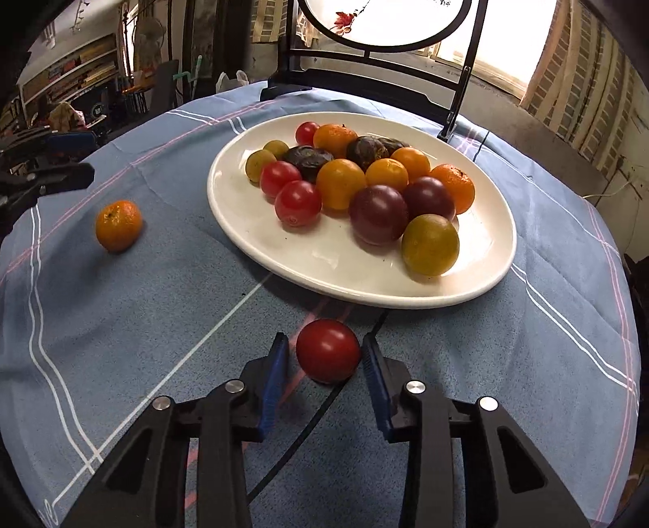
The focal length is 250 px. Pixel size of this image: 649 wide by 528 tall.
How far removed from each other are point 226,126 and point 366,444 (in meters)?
0.35

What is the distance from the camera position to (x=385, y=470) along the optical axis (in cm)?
8.9

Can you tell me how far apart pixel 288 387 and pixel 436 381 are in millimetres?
75

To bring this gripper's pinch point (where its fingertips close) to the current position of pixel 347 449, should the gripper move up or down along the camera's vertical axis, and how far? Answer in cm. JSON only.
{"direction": "down", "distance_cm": 4.4}

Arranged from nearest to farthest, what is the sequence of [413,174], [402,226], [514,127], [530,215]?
[402,226] → [413,174] → [530,215] → [514,127]

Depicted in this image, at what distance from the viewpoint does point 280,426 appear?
0.332 ft

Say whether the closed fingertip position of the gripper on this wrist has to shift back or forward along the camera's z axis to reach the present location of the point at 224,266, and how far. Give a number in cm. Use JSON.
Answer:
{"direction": "forward", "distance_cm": 2.2}

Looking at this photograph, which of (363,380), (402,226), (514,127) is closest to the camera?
(363,380)

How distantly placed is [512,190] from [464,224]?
7.39 inches

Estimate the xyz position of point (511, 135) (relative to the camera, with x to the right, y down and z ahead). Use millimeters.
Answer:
(739, -560, 668)

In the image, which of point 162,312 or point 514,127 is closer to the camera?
point 162,312

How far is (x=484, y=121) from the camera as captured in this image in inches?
27.81

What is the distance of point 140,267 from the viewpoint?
14.2 centimetres

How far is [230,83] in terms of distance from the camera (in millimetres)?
894

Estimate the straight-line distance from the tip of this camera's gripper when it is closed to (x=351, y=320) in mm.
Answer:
20

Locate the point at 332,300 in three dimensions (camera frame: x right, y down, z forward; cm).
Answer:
(0.3, 1.4, 14.4)

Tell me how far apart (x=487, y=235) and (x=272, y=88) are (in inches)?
18.02

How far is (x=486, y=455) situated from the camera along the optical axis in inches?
1.74

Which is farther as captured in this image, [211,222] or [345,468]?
[211,222]

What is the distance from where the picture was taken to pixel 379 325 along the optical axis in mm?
137

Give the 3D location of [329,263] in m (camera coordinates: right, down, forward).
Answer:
(0.002, -0.008, 0.152)

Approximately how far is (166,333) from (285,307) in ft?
0.24

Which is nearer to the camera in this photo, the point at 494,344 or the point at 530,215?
the point at 494,344

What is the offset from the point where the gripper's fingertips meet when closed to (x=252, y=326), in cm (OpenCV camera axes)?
(-4.1, -1.0, 0.1)

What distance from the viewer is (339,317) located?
0.454 feet

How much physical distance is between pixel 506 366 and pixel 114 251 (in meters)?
0.29

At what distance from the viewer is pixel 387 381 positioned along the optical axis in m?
0.08
